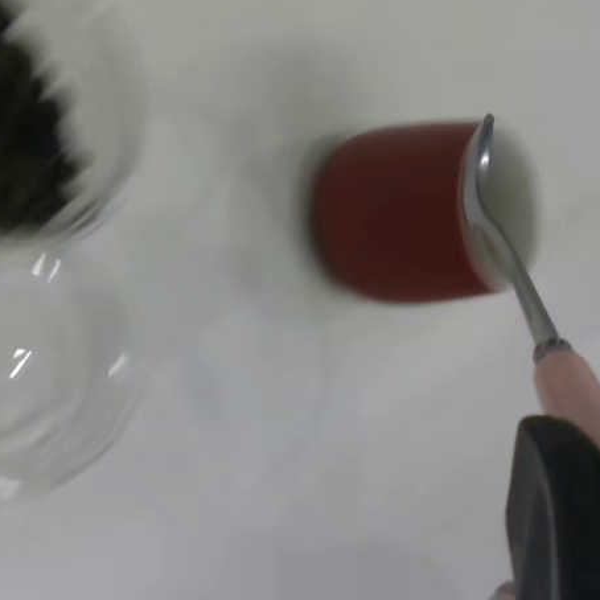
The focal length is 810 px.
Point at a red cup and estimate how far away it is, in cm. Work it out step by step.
Location: (386, 204)
Opposite edges: (392, 128), (406, 302)
Span in pixels = sqrt((406 - 392)**2 + (302 - 128)**2) = 175 px
Actual span ~ 8.2 cm
Depth = focal length * actual span / span in pixels = 810 * 8.2 / 175 = 38.0 cm
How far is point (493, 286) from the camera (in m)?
0.36
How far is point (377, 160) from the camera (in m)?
0.37
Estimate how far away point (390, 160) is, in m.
0.36
